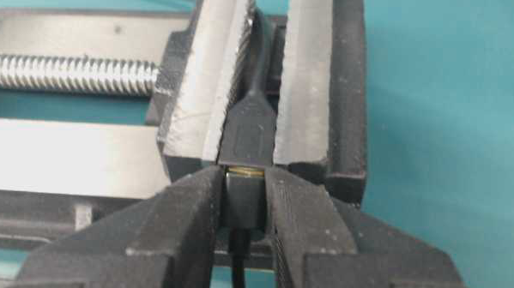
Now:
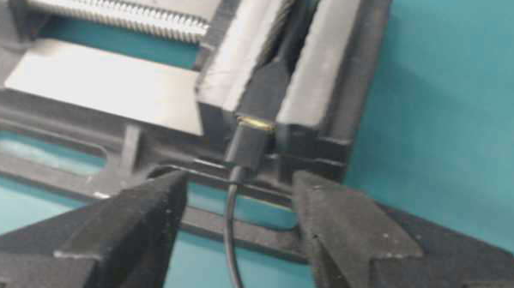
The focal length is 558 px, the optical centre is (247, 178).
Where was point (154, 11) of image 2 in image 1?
[89, 63]
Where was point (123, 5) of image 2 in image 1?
[50, 62]
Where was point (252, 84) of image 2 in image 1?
[229, 125]
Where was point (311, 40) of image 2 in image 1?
[287, 65]
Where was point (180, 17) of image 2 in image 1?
[122, 65]
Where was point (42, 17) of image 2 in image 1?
out of view
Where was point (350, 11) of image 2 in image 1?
[325, 27]
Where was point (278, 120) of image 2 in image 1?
[275, 161]
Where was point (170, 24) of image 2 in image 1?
[111, 75]
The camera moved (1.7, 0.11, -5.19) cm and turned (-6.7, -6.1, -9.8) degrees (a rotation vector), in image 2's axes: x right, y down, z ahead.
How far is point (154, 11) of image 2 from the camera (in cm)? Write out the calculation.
Match in image 1: (89, 63)
Lens distortion: small
Without the rotation = (89, 63) rotated by (6.7, 6.1, 9.8) degrees = (175, -24)
Parallax in y = -24 - 11 = -35 px
Pixels from centre = -24 - 178 = -202 px
Depth = (focal length * move down - pixels from centre * move ahead) / parallax = (558 * 0.11 - (-202) * (-5.19)) / (-35) = (61.38 - 1048.38) / (-35) = -987 / (-35) = 28.2 cm
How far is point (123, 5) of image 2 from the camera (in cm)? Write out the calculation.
Match in image 1: (50, 62)
Lens distortion: small
Without the rotation = (50, 62) rotated by (6.7, 6.1, 9.8) degrees = (137, -31)
Parallax in y = -31 - 5 = -36 px
Pixels from centre = -31 - 178 = -209 px
Depth = (focal length * move down - pixels from centre * move ahead) / parallax = (558 * 0.11 - (-209) * (-5.19)) / (-36) = (61.38 - 1084.71) / (-36) = -1023.33 / (-36) = 28.4 cm
